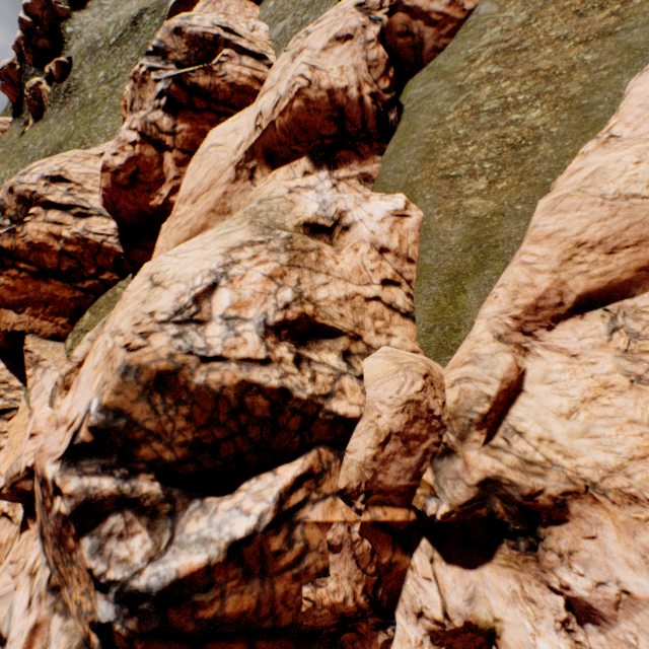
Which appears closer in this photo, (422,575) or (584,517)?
(584,517)

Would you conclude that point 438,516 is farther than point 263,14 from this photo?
No

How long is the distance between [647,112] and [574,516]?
996 cm

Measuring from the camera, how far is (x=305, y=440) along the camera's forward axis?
7293 millimetres

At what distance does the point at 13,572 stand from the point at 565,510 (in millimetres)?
23110

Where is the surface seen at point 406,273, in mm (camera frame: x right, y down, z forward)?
(2865, -1798, 11391)

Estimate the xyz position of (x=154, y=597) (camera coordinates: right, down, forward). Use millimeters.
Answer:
(-3302, 5313, 6309)

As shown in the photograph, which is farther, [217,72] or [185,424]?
[217,72]

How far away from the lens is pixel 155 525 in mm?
7066

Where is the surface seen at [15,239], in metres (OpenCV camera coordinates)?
(-22.11, -6.06, 23.23)

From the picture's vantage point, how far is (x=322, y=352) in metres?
8.62

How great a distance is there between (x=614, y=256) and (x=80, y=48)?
240 ft

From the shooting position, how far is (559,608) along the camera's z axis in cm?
623

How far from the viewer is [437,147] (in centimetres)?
1285

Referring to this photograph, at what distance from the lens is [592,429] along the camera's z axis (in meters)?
6.41

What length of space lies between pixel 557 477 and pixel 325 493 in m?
4.74

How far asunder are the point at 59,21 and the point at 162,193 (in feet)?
195

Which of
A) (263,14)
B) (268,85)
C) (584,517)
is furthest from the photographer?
(263,14)

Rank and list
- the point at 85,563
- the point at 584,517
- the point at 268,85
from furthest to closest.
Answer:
the point at 268,85
the point at 85,563
the point at 584,517

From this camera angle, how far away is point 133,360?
7.33 m

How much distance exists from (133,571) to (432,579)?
21.0 feet

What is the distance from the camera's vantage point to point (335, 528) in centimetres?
713

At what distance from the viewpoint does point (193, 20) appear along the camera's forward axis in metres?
22.1
